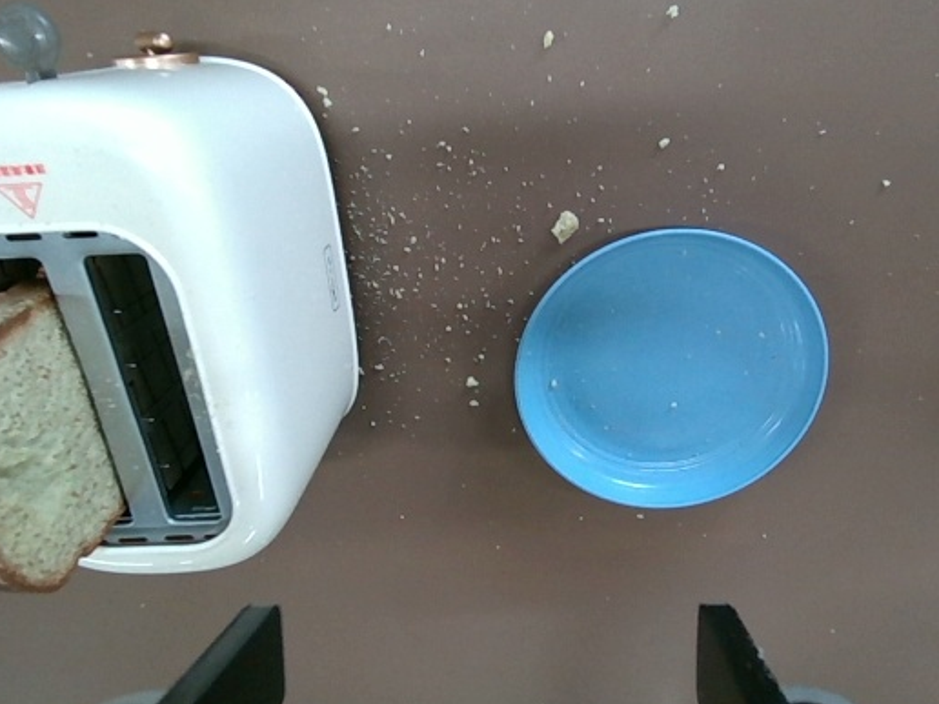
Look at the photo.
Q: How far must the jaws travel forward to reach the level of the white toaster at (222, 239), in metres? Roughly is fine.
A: 0.12 m along the approach axis.
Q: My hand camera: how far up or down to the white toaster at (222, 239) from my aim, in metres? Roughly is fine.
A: Roughly 0.10 m up.
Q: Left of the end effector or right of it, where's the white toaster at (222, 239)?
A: Left for the white toaster at (222, 239).
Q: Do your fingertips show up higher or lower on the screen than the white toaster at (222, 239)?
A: The fingertips are lower in the photo.
